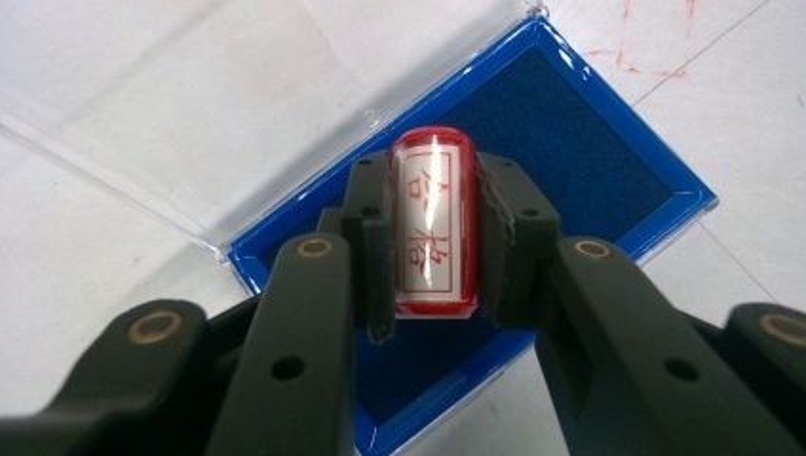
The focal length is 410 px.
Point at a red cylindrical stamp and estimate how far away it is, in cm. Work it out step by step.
Location: (432, 151)
Endpoints: (432, 127), (437, 315)
Apparent span = √((437 - 432)² + (315 - 127)²) = 188 px
Physical span ≈ 4.7 cm
Distance from the camera = focal length × physical span / apparent span = 410 × 4.7 / 188 = 10.2 cm
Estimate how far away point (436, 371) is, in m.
0.126
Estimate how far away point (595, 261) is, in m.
0.076
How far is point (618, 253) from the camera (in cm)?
7.8
